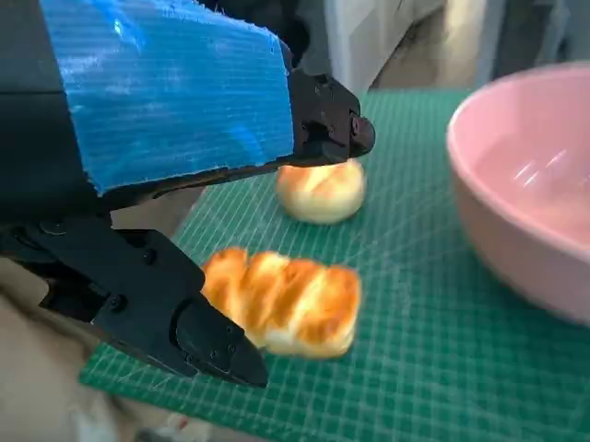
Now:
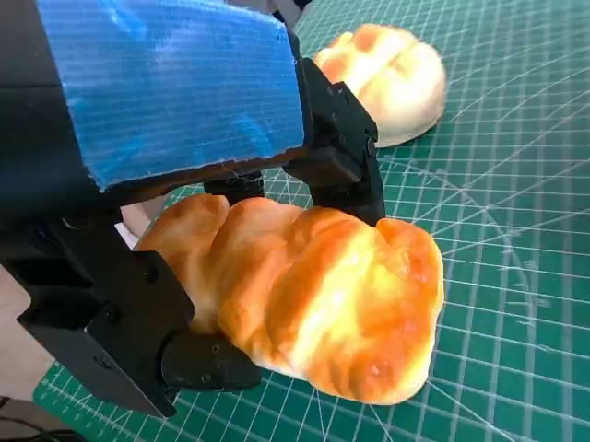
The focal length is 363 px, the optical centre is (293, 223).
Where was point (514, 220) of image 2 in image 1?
[399, 262]
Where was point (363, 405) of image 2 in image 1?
[320, 365]
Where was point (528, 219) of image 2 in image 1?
[406, 261]
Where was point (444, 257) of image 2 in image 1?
[363, 281]
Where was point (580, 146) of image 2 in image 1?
[432, 223]
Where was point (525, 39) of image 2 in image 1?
[409, 155]
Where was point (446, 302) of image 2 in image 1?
[364, 305]
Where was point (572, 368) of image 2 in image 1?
[421, 333]
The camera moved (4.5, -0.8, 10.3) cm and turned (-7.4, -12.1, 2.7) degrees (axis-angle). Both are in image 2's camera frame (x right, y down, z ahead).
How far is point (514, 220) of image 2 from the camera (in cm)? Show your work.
Match in image 1: (399, 262)
Lens distortion: small
With the camera's turn undone = (399, 262) rotated by (7.4, 12.1, -2.7) degrees = (489, 209)
Parallax in x = 489 - 514 = -25 px
Pixels from centre = 489 - 293 = 196 px
Depth = (focal length * move right - pixels from centre * move ahead) / parallax = (363 * 4.5 - 196 * 10.3) / (-25) = (1633.5 - 2018.8) / (-25) = -385.3 / (-25) = 15.4 cm
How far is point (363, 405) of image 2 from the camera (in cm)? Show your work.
Match in image 1: (320, 365)
Lens distortion: small
With the camera's turn undone = (320, 365) rotated by (7.4, 12.1, -2.7) degrees = (402, 314)
Parallax in y = 314 - 405 = -91 px
Pixels from centre = 314 - 223 = 91 px
Depth = (focal length * move down - pixels from centre * move ahead) / parallax = (363 * (-0.8) - 91 * 10.3) / (-91) = (-290.4 - 937.3) / (-91) = -1227.7 / (-91) = 13.5 cm
